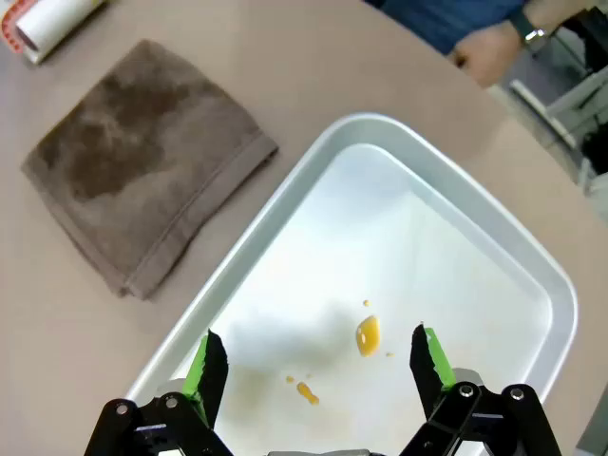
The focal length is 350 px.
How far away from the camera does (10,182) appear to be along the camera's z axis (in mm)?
270

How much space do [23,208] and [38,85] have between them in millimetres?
147

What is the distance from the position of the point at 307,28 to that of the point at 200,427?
0.32 m

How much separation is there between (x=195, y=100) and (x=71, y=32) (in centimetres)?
22.7

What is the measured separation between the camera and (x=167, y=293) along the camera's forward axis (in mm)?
248

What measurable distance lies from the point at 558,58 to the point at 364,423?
1958mm

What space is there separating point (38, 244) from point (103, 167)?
0.10 m

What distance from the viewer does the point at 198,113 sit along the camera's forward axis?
25.8 centimetres

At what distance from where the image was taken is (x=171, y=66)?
26.9 cm

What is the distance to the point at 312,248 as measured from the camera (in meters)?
0.25

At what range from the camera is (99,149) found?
0.25 metres

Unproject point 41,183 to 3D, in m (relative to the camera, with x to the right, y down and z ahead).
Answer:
(-0.229, -0.049, 0.251)

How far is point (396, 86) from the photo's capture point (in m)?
0.27

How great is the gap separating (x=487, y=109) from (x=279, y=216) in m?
0.21

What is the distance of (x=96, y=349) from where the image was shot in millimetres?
243

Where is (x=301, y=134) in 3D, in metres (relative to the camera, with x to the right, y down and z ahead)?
(0.005, -0.081, 0.262)

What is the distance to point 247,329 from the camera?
24.1 cm

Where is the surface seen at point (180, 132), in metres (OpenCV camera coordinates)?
(-0.091, -0.084, 0.256)
